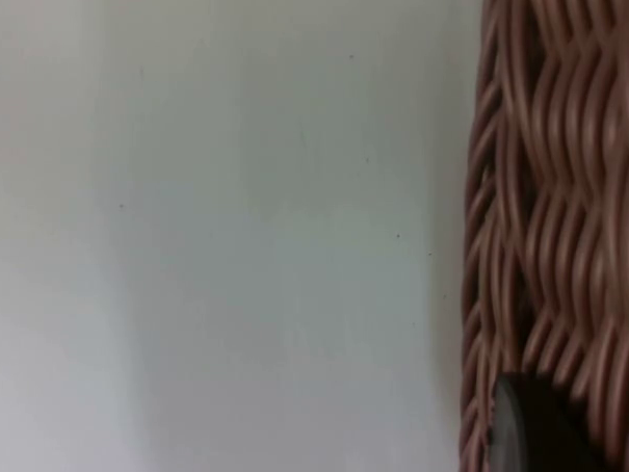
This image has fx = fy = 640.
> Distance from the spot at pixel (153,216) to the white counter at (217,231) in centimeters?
2.2cm.
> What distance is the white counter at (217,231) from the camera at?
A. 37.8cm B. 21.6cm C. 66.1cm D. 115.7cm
B
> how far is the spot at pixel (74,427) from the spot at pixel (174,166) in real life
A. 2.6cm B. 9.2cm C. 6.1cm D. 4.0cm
B
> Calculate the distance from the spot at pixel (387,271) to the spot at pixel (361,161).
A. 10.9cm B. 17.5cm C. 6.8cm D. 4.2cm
D
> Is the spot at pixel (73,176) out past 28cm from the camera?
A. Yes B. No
B
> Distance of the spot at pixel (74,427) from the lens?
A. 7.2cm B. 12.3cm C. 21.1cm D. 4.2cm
C
